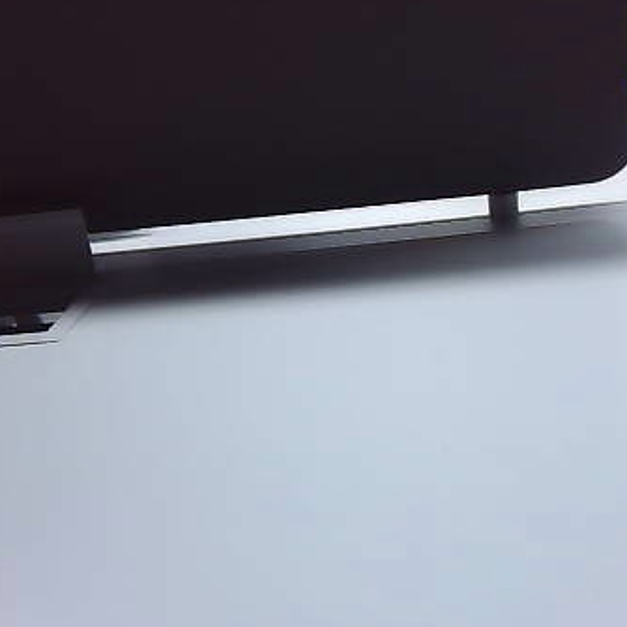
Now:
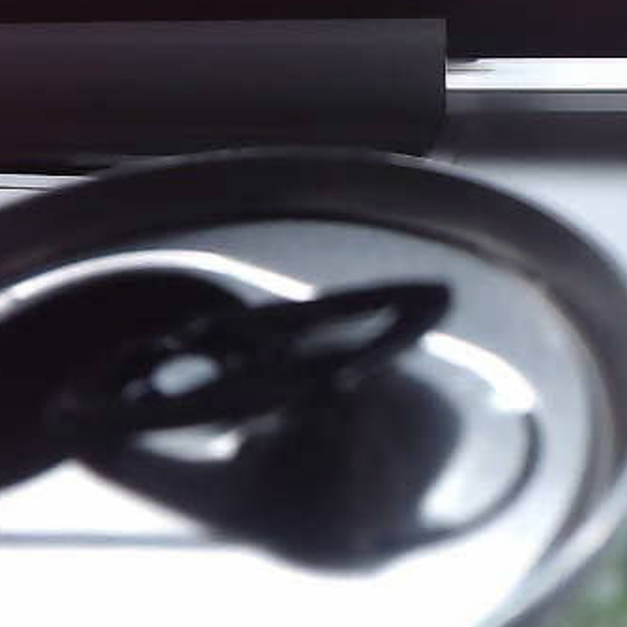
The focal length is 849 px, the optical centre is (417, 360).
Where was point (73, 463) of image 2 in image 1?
out of view
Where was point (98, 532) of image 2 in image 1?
out of view
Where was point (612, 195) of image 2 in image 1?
[184, 321]
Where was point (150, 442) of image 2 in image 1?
out of view
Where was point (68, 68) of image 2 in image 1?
out of view
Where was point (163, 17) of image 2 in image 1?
out of view
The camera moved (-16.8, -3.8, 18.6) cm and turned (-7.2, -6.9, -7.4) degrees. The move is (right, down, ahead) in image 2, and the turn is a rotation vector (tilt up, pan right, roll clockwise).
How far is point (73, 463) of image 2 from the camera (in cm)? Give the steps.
Same point in image 1: out of view, so can't triangulate
Depth by eye ≈ 25.8 cm
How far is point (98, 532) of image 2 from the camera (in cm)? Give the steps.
Same point in image 1: out of view, so can't triangulate
Depth by eye ≈ 23.9 cm
